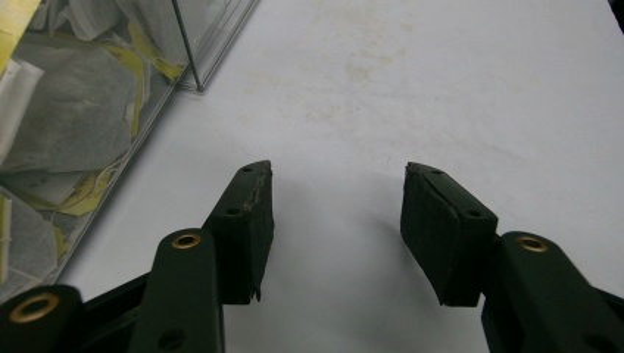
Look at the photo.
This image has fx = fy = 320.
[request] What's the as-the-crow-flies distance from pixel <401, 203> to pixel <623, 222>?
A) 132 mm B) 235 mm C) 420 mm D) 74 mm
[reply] D
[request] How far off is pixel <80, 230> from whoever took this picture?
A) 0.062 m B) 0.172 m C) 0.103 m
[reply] C
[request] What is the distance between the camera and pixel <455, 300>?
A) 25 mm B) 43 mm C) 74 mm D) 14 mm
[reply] C
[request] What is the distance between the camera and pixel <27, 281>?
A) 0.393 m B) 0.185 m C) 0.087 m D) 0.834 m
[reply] C
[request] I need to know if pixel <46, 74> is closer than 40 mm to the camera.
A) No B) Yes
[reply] A
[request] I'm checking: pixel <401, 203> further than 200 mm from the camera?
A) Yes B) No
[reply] B
